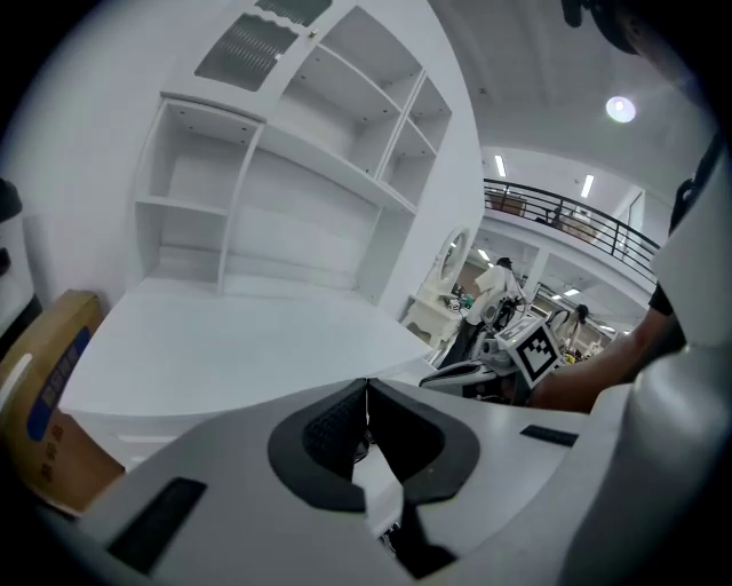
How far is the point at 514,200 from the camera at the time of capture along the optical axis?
298.6 centimetres

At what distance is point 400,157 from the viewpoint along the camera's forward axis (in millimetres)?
809

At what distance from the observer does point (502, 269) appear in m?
1.40

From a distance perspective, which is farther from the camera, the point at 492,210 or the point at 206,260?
the point at 492,210

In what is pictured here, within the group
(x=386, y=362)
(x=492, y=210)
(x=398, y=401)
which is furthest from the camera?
(x=492, y=210)

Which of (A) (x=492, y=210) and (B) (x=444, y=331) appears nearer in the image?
(B) (x=444, y=331)

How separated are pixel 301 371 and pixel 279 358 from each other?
2.23 inches

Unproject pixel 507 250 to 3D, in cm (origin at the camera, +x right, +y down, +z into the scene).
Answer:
(340.7, -102.8, 340.0)

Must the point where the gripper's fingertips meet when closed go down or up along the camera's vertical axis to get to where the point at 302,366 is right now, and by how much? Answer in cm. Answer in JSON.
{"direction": "down", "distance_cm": 11.0}

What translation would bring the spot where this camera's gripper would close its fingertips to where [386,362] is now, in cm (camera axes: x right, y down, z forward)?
(5.5, 15.4, 38.4)

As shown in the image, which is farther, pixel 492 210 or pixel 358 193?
pixel 492 210

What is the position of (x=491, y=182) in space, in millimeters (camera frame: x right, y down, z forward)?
(3133, -2743, 3296)

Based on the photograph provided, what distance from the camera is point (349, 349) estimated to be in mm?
484

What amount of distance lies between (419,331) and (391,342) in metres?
1.01

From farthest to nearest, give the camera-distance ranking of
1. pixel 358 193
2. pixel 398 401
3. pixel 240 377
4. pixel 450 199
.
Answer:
pixel 450 199, pixel 358 193, pixel 240 377, pixel 398 401

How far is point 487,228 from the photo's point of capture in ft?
10.94

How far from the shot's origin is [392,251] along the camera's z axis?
859 mm

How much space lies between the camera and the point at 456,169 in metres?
1.16

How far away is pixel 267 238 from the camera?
0.64m

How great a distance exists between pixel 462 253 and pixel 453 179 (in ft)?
3.24

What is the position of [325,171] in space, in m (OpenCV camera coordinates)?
(-0.154, -0.476, 0.585)

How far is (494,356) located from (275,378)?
377 mm

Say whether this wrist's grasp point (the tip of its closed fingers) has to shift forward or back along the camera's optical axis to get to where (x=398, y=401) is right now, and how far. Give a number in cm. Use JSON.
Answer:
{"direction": "back", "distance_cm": 3.4}

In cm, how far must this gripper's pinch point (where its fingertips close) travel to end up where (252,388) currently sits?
27.4

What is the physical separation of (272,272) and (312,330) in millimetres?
390

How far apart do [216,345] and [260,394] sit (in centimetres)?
15.1

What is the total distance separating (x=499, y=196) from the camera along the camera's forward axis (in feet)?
10.53
